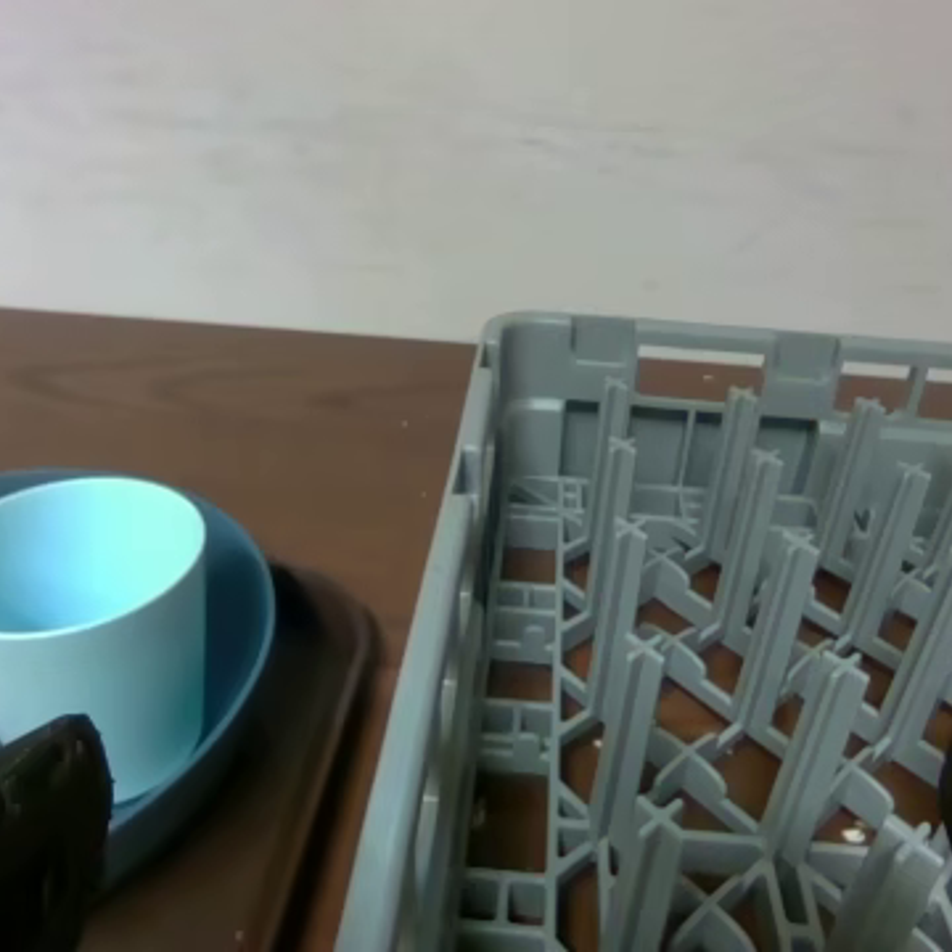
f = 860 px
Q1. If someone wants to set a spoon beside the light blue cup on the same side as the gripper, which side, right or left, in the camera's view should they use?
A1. right

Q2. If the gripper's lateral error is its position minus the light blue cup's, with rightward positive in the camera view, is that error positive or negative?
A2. positive

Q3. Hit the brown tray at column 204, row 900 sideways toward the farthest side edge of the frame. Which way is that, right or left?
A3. right

